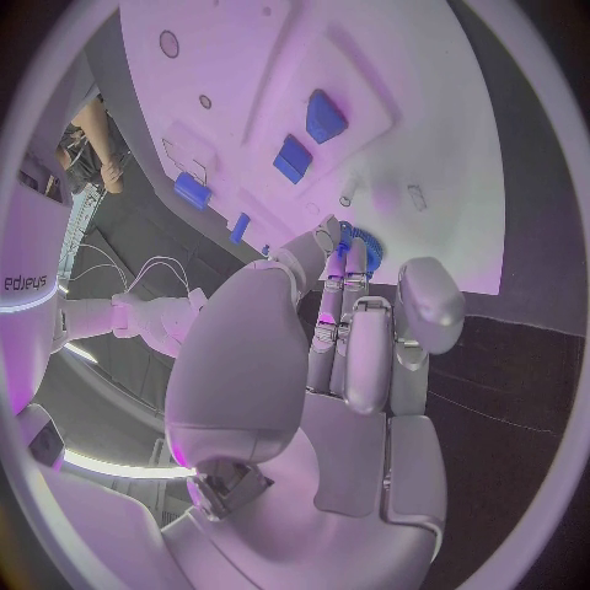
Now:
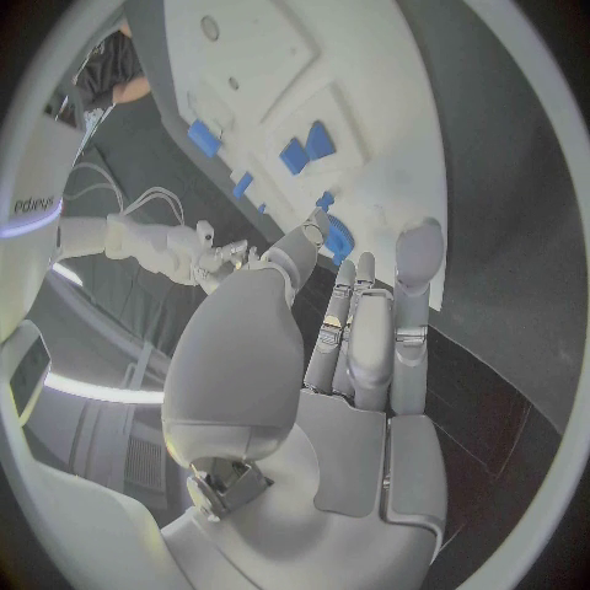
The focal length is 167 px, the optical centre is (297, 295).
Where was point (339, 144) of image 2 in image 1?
[351, 112]
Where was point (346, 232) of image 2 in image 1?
[371, 242]
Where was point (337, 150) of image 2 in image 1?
[348, 122]
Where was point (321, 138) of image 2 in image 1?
[324, 111]
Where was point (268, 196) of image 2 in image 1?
[270, 234]
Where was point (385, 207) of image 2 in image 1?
[423, 182]
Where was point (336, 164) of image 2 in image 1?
[349, 147]
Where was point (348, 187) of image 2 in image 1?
[369, 176]
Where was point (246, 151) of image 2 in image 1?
[237, 189]
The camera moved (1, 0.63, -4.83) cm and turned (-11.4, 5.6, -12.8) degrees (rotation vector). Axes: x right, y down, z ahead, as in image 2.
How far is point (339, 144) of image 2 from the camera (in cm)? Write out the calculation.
Same point in image 1: (351, 112)
Lens distortion: too large to triangulate
Estimated depth ~ 10.3 cm
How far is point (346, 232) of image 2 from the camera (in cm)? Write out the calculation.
Same point in image 1: (371, 242)
Lens distortion: too large to triangulate
Estimated depth ~ 19.5 cm
